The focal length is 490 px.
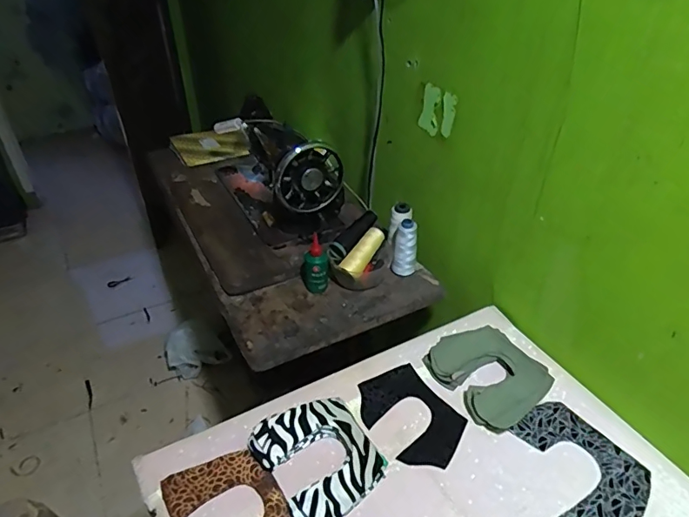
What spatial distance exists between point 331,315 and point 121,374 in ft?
3.513

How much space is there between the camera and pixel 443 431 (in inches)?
26.49

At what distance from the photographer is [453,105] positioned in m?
0.817

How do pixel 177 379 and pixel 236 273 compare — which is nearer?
pixel 236 273

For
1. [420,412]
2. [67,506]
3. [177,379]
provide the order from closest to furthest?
[420,412] < [67,506] < [177,379]

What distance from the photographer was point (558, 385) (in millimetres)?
725

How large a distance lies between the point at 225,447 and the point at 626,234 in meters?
0.580

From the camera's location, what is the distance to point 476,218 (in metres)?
0.854

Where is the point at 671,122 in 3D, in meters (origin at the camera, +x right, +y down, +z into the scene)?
(0.348, -0.145, 0.517)

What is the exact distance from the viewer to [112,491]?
1407 mm

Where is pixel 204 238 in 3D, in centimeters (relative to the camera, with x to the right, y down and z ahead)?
(-29.1, -4.2, 101.6)

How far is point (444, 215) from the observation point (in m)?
0.927

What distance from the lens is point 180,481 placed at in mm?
606

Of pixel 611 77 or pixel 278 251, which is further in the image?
pixel 278 251

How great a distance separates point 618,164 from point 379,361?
42.3 centimetres

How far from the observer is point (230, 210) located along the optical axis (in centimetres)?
108.2

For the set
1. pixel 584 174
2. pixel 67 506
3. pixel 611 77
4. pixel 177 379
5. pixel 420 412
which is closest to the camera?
pixel 611 77

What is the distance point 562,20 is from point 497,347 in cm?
45.8

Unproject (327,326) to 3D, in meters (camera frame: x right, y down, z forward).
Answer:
(-0.029, 0.117, 0.838)

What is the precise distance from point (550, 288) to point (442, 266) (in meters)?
0.248

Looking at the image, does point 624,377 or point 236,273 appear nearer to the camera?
point 624,377

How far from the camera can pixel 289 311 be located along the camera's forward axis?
86.0 centimetres

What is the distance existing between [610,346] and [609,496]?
0.644ft
